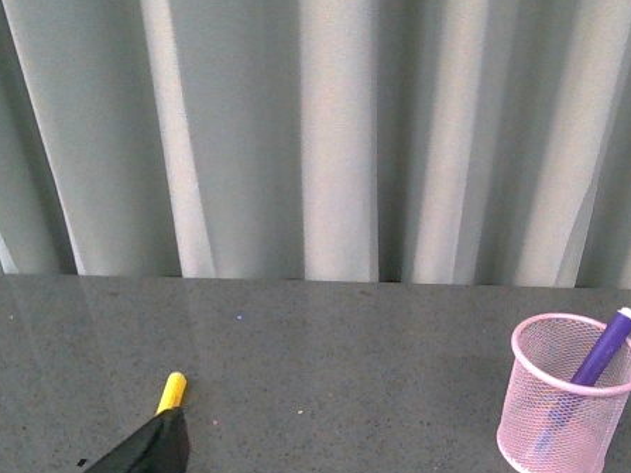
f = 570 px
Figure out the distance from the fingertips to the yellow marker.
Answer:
Roughly 41.2 cm
